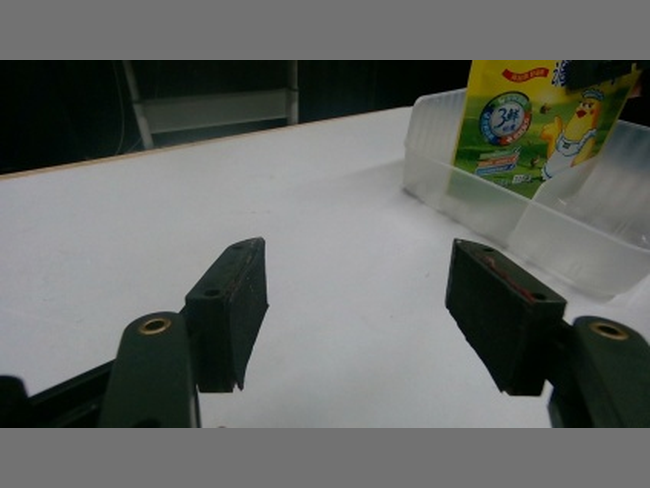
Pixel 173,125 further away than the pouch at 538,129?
yes
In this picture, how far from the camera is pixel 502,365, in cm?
roughly 7.7 centimetres
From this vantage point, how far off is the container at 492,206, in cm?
roughly 27.7 centimetres
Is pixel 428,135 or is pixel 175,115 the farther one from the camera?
pixel 175,115
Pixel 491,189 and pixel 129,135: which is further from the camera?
pixel 129,135
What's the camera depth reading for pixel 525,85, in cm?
roughly 26.2 centimetres
